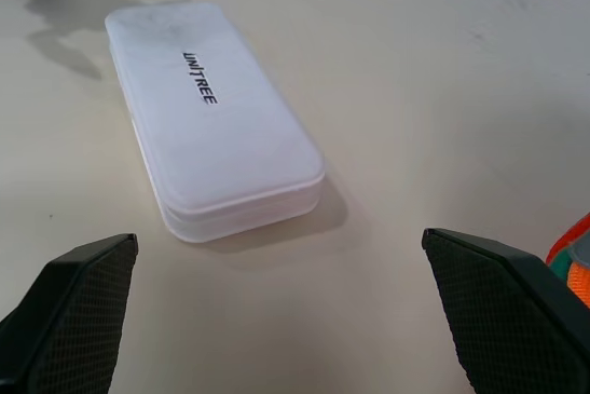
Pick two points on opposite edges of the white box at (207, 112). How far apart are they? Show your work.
Actual size ≈ 7.5 cm
Edge pixels: (137, 134), (276, 91)
Size in pixels = √((276 − 137)² + (134 − 91)²) = 145 px
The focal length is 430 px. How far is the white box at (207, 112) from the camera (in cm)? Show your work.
Distance from the camera = focal length × actual size / size in pixels = 430 × 7.5 / 145 = 22.2 cm
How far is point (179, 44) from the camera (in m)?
0.241
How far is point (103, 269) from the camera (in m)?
0.080
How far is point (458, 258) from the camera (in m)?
0.085
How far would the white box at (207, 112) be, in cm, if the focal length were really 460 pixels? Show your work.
Distance from the camera = focal length × actual size / size in pixels = 460 × 7.5 / 145 = 23.8 cm
